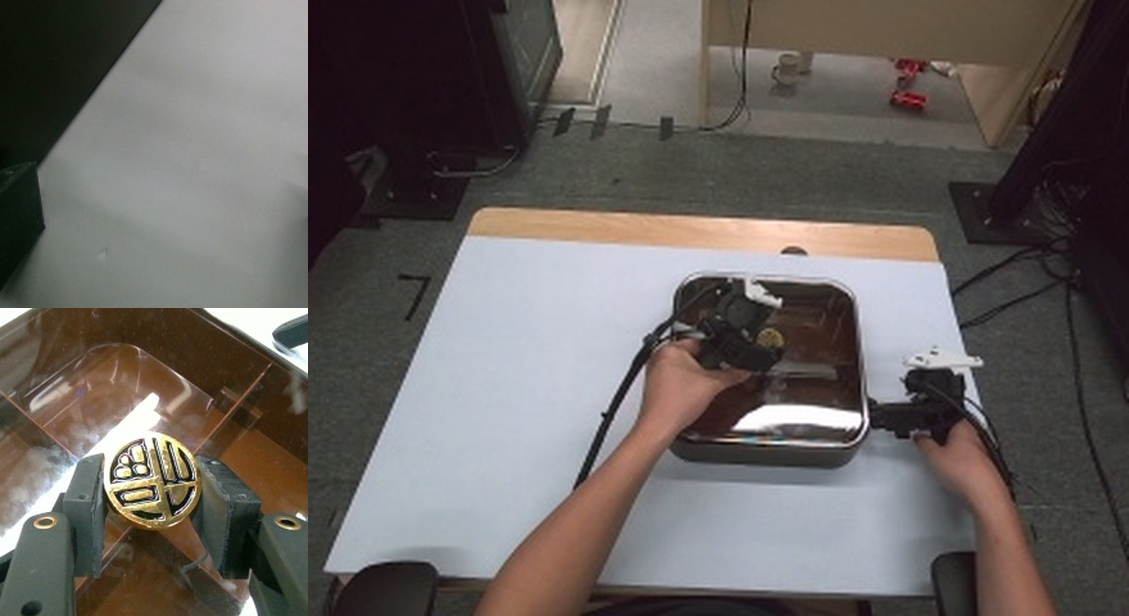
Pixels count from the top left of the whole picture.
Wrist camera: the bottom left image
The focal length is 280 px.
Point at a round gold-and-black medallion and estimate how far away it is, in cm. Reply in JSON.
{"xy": [150, 481], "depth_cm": 8.5}
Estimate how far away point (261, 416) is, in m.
0.200
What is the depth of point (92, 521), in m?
0.072
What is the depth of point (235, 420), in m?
0.208
